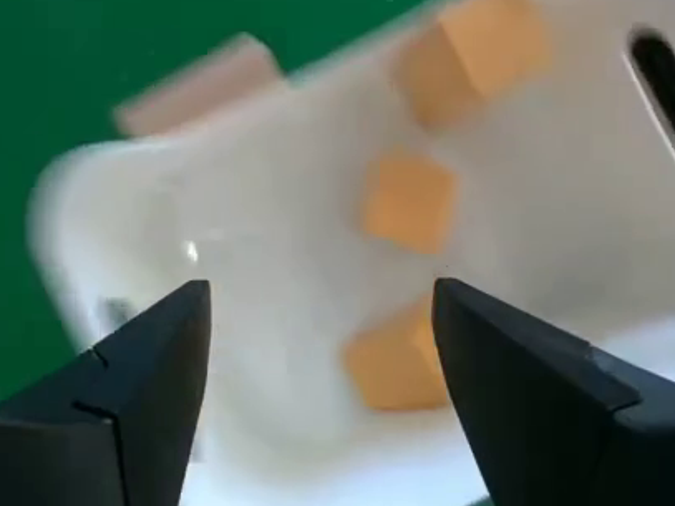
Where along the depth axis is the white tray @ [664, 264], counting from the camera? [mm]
Depth: 206mm.
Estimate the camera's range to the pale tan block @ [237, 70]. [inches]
Roughly 8.9in from the viewpoint.
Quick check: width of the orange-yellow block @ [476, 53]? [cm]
3.2cm or so.
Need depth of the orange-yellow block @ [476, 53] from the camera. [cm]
About 17.0cm from the camera.
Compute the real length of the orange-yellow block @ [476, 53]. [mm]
Roughly 55mm.
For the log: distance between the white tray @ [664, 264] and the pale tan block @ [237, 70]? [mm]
That's roughly 185mm.
